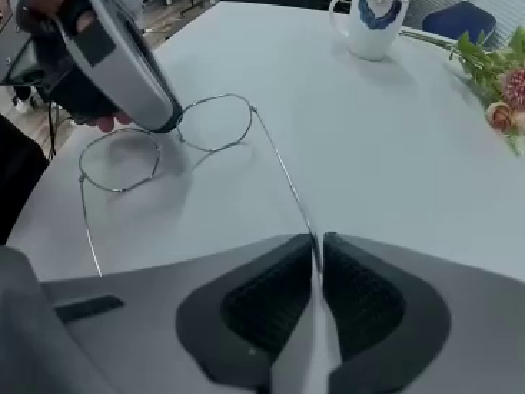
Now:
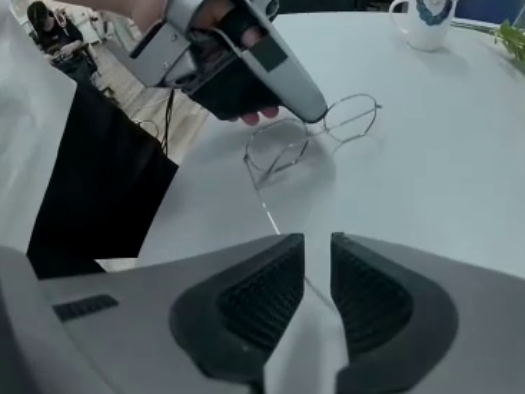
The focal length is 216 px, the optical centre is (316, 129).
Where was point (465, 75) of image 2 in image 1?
[406, 92]
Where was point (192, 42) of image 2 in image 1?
[38, 32]
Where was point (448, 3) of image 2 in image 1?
[396, 4]
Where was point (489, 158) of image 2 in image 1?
[408, 209]
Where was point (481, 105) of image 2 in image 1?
[415, 132]
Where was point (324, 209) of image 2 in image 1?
[156, 256]
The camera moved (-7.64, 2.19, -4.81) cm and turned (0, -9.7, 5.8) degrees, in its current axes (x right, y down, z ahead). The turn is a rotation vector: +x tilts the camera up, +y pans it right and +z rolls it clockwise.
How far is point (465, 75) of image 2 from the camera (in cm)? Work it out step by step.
Match in image 1: (406, 92)
Lens distortion: too large to triangulate
Depth by eye ≈ 28.8 cm
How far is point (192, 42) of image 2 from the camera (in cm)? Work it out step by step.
Match in image 1: (38, 32)
Lens distortion: too large to triangulate
Depth by eye ≈ 14.9 cm
